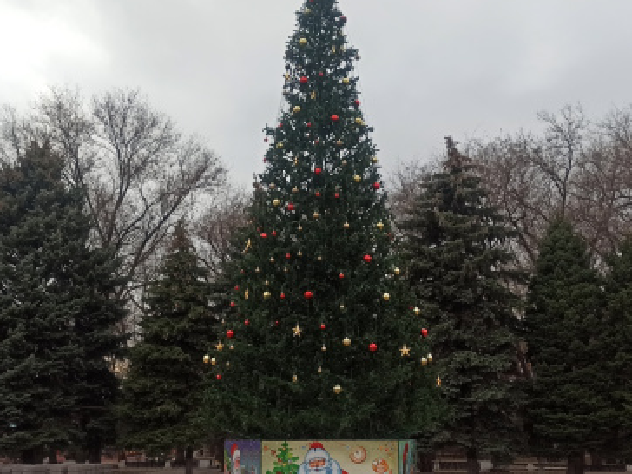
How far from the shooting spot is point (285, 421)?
14253 millimetres

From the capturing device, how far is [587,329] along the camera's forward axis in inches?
1085

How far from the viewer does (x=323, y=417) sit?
46.2 ft

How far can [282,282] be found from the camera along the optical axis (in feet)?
49.3

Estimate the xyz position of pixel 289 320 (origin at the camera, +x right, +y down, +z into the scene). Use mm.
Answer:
(-493, 1521, 14795)

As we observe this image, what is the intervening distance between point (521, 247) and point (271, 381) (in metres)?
22.9

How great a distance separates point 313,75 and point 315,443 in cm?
709

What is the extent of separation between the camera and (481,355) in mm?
26697

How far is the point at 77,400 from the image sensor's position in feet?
93.7

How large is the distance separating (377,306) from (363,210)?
1.83m

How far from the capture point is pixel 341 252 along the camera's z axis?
1497 centimetres

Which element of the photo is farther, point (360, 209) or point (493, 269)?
point (493, 269)

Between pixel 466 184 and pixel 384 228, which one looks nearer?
pixel 384 228

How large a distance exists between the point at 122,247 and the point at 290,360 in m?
23.4

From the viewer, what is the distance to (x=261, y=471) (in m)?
13.8

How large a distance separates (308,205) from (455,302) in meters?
13.4

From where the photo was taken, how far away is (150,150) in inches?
1397

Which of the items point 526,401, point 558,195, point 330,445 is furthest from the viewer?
point 558,195

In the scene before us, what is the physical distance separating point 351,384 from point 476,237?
549 inches

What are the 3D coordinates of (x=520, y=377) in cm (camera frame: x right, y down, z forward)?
(755, 521, 3022)

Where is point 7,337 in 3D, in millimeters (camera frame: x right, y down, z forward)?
(-10057, 3284, 26261)

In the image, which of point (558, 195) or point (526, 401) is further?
point (558, 195)

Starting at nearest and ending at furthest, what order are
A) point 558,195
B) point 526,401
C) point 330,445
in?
point 330,445 → point 526,401 → point 558,195
